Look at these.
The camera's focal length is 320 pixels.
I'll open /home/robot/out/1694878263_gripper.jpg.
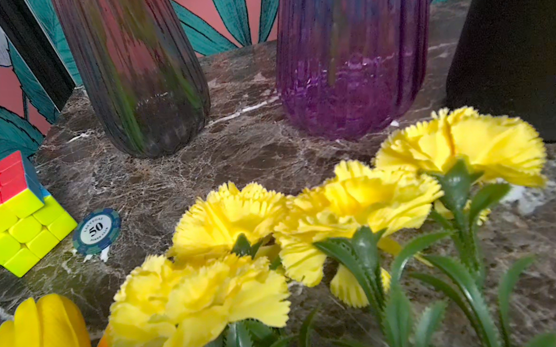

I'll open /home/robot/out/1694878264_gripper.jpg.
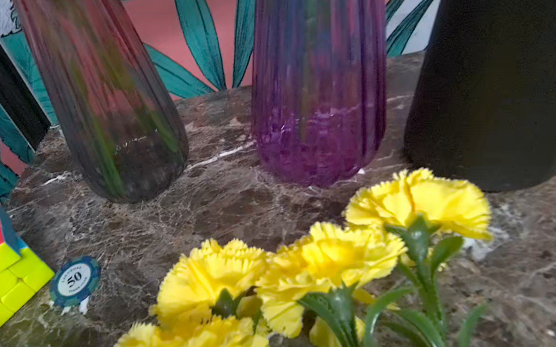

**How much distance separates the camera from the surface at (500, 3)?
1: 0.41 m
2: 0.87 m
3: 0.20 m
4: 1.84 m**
3: 0.20 m

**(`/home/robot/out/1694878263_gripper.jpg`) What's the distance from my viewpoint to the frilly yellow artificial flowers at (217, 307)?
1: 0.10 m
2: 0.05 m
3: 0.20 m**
1: 0.10 m

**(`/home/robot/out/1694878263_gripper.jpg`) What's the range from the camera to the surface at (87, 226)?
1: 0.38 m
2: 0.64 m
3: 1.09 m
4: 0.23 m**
4: 0.23 m

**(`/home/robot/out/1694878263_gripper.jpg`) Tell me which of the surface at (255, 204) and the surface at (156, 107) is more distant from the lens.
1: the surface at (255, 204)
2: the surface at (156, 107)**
2: the surface at (156, 107)

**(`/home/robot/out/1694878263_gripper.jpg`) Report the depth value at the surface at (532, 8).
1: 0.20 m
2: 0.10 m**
1: 0.20 m

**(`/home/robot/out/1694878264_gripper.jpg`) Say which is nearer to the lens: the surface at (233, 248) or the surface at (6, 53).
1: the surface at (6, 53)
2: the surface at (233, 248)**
2: the surface at (233, 248)

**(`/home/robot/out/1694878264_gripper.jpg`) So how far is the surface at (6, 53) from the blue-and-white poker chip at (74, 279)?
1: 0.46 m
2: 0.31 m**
2: 0.31 m

